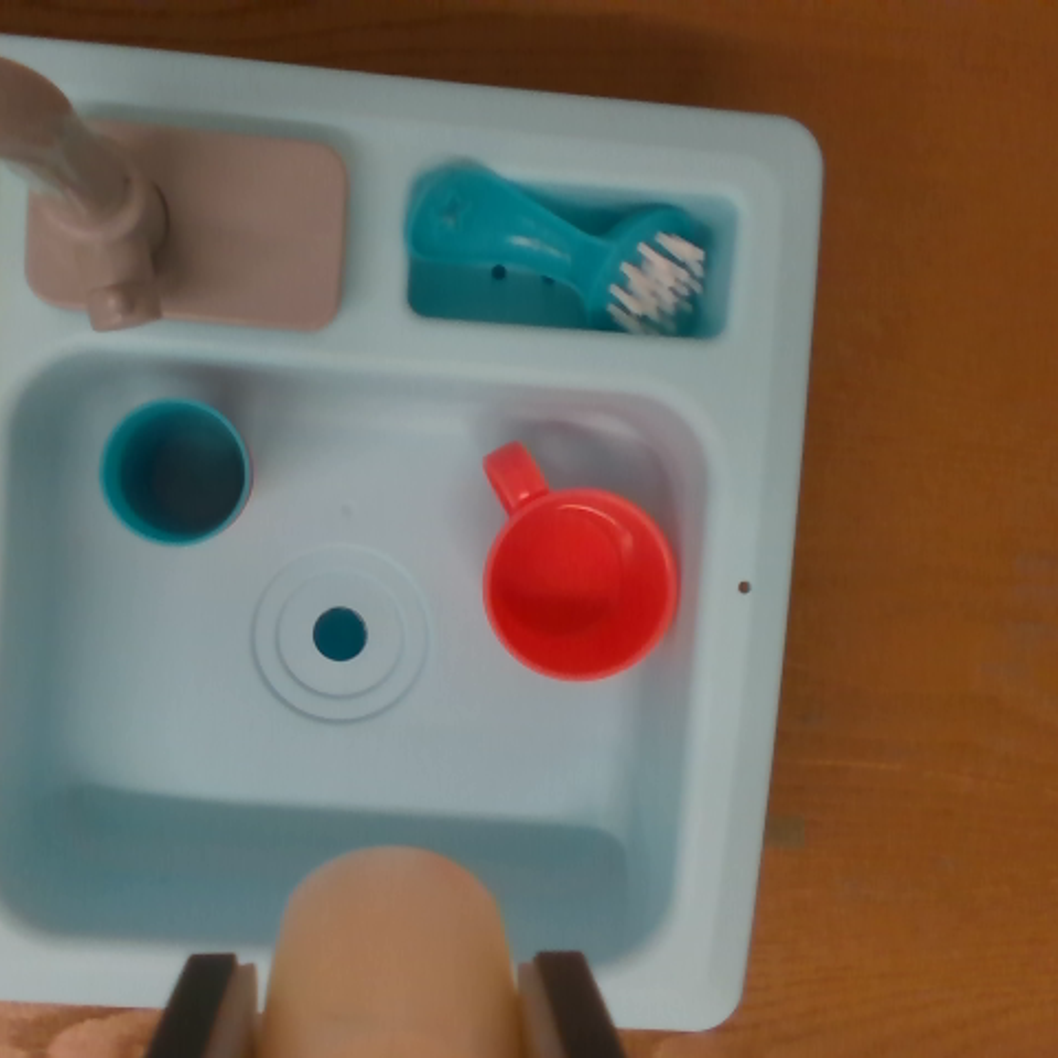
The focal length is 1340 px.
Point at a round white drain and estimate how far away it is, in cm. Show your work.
Position in the image: (340, 618)
Edge pixels: (254, 633), (428, 633)
Size in the image = 428 - 254 = 174 px
Physical size ~ 5.8 cm
Distance = focal length * physical size / size in the image = 1340 * 5.8 / 174 = 44.7 cm
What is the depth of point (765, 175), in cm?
38.0
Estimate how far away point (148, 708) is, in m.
0.449
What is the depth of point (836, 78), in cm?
48.1
